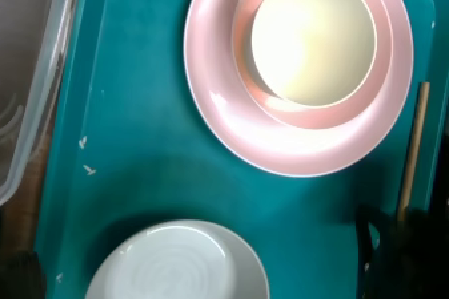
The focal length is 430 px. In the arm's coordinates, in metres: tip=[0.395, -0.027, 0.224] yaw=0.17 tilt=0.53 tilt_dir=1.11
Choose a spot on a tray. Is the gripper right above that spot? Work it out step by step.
Tray: at (167, 177)
Spot straight below the gripper: (149, 155)
Offset right in the picture ≈ 0.012 m
Offset up in the picture ≈ -0.016 m
Picture right, in the arm's axes = (cos(yaw), sin(yaw)) = (cos(0.17), sin(0.17)) = (0.986, 0.169)
Picture up, in the arm's axes = (-sin(yaw), cos(yaw)) = (-0.169, 0.986)
Move = offset right × picture right + offset up × picture up = 0.012 × (0.986, 0.169) + (-0.016) × (-0.169, 0.986) = (0.015, -0.014) m
New position = tip + move = (0.395, -0.027) + (0.015, -0.014) = (0.410, -0.041) m
Length of the move = √(0.015² + (-0.014)²) = 0.021 m
Lined up (within 0.02 m)? 0.021 ≥ 0.02, so no
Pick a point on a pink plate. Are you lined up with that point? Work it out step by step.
Pink plate: at (288, 150)
Spot straight below the gripper: (149, 155)
Offset right in the picture ≈ 0.103 m
Offset up in the picture ≈ 0.002 m
Picture right, in the arm's axes = (cos(yaw), sin(yaw)) = (cos(0.17), sin(0.17)) = (0.986, 0.169)
Picture up, in the arm's axes = (-sin(yaw), cos(yaw)) = (-0.169, 0.986)
Move = offset right × picture right + offset up × picture up = 0.103 × (0.986, 0.169) + 0.002 × (-0.169, 0.986) = (0.101, 0.019) m
New position = tip + move = (0.395, -0.027) + (0.101, 0.019) = (0.496, -0.008) m
Length of the move = √(0.101² + 0.019²) = 0.103 m
Lined up (within 0.02 m)? 0.103 ≥ 0.02, so no
